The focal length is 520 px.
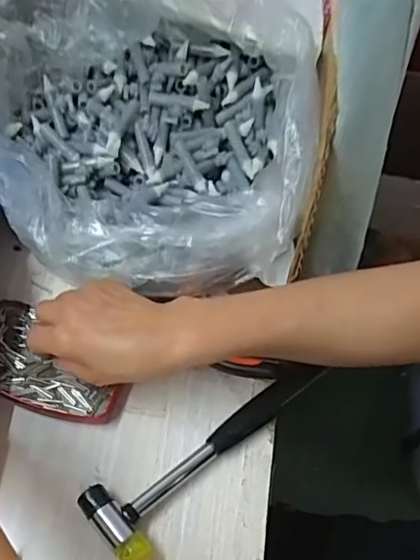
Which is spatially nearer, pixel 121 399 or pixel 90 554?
pixel 90 554

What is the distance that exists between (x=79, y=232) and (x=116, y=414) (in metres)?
0.143

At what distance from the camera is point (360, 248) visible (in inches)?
20.66

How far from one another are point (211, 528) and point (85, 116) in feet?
1.144

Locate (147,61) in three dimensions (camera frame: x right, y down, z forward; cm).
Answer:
(-5.7, -16.8, 49.4)

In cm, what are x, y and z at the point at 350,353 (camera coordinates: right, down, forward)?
(9.4, 5.5, 36.9)

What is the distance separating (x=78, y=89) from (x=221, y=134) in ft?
0.400

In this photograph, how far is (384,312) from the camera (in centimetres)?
35.4

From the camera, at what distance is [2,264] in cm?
46.1

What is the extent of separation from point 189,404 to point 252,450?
60 millimetres

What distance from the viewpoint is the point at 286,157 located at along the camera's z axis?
0.417 m

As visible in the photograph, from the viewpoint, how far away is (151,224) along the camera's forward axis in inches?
16.22

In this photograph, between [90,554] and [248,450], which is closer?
[90,554]

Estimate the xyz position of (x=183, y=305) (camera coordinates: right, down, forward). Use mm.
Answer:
(-20, 22, 362)

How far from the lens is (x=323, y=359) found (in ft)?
1.238

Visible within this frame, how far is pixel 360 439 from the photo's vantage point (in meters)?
0.979

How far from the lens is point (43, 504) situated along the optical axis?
34.2 cm

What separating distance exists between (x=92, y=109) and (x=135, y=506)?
323 mm

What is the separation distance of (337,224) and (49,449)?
31.0 cm

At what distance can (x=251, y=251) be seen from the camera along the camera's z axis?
409mm
